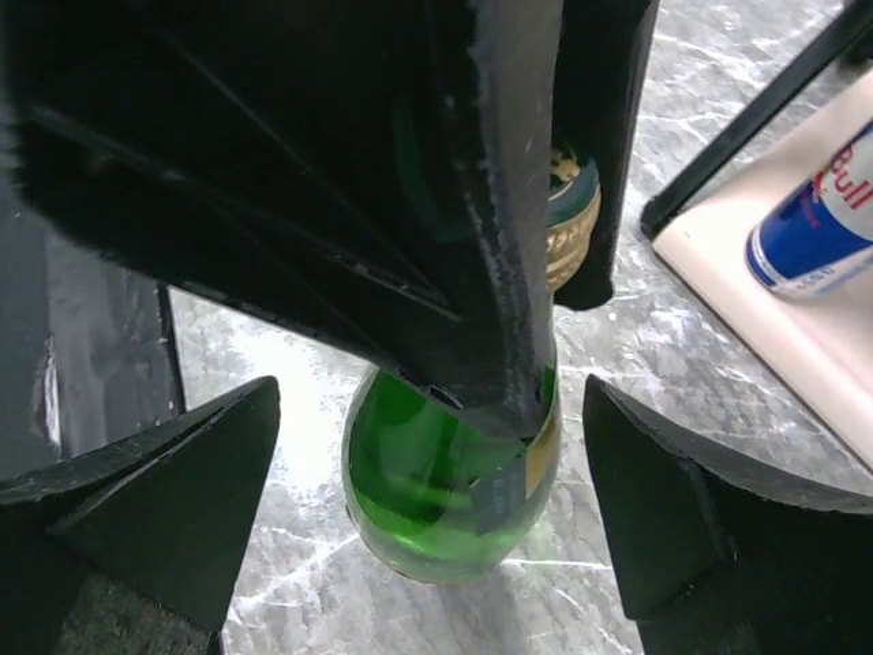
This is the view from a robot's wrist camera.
<question>Sliding a ruler held flat across the picture from its top edge downward, which of the silver-and-blue can at pixel (813, 242) or the bottle at pixel (444, 497) does the ruler reach first?</question>
<answer>The silver-and-blue can.</answer>
<question>Which of the bottle at pixel (444, 497) or the silver-and-blue can at pixel (813, 242) could be slid left, as the camera sees it, without getting any closer to the other?</question>
<answer>The bottle.</answer>
<question>If the aim is to nudge the bottle at pixel (444, 497) so it ends up further from the silver-and-blue can at pixel (813, 242), should the gripper contact the bottle at pixel (444, 497) on its right or left side from the camera's perspective?</question>
<answer>Right.</answer>
